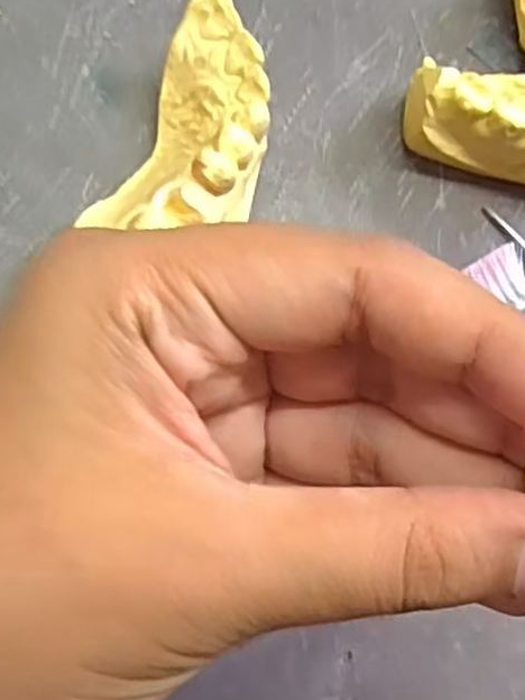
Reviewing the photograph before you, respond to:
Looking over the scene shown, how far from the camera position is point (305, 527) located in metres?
0.107

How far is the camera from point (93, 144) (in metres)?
0.191

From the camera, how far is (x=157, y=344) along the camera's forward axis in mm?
111

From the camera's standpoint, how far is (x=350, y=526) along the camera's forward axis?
0.107m

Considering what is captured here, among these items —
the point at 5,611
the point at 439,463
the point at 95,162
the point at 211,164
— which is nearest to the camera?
the point at 5,611

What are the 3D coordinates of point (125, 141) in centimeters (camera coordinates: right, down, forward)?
(-3.3, -5.0, 19.2)

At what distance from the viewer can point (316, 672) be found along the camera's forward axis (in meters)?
0.191

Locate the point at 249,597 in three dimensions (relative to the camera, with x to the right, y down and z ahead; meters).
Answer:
(-0.002, 0.033, 0.105)

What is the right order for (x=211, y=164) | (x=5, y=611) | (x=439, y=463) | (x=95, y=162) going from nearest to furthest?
(x=5, y=611)
(x=439, y=463)
(x=211, y=164)
(x=95, y=162)

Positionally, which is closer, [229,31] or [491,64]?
[229,31]

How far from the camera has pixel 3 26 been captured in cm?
19.0

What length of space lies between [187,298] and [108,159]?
3.68 inches

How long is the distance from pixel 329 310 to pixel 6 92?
0.390ft

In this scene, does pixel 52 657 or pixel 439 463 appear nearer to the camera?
pixel 52 657

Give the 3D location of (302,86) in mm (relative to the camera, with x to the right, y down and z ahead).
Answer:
(10, -67, 200)

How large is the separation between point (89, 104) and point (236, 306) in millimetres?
105

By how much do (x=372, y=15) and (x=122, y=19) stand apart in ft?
0.209

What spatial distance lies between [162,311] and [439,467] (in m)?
0.050

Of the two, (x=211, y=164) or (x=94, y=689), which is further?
(x=211, y=164)

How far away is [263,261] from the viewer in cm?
11.1

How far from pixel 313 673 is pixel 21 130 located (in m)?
0.148

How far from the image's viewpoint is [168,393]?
11.3cm

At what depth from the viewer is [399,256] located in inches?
4.35
